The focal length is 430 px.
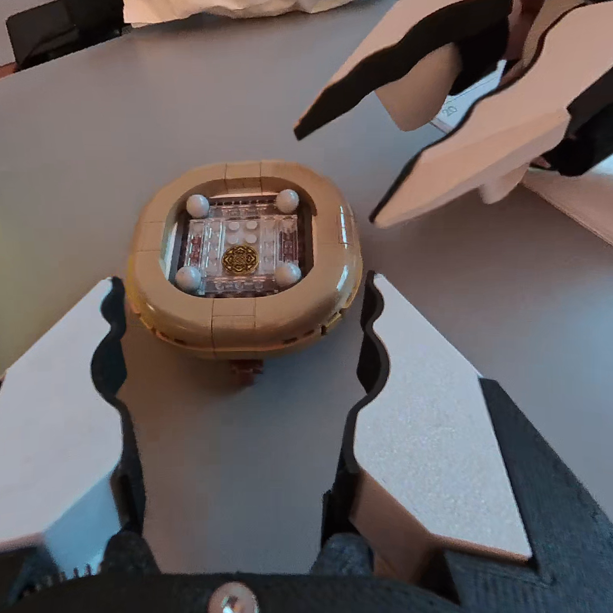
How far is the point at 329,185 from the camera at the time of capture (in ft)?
0.619

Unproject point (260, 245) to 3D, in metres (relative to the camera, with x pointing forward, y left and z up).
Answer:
(0.179, 0.021, 0.026)

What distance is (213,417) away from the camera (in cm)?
18.8

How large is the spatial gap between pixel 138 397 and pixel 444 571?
0.165 m

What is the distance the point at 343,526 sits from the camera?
0.545ft

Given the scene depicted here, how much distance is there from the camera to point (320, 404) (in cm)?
19.2

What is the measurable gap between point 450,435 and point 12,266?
25.7 cm

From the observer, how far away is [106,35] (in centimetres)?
38.0

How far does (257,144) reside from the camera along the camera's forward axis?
11.19 inches

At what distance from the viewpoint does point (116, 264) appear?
23.3 centimetres

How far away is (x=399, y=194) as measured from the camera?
0.520 feet

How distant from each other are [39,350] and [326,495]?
0.125 meters

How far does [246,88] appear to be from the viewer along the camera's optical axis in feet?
1.041

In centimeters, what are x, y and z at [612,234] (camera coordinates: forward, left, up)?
(24.1, -15.0, 3.6)

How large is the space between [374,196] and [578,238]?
104 millimetres

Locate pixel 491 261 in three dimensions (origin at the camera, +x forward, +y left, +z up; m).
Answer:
(0.233, -0.091, 0.023)

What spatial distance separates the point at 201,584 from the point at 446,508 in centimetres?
3.8
